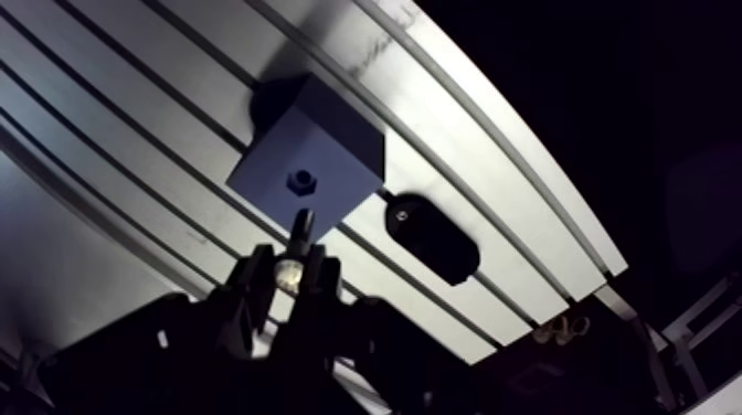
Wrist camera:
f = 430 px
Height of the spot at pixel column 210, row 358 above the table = 24.0 centimeters
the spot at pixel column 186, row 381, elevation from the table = 25.0 centimeters
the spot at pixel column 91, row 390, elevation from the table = 25.2 centimeters
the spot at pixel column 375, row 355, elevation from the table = 21.9 centimeters
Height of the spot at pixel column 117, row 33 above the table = 0.0 centimeters
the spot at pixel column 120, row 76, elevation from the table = 0.0 centimeters
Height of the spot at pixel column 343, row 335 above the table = 21.2 centimeters
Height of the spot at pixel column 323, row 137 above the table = 7.0 centimeters
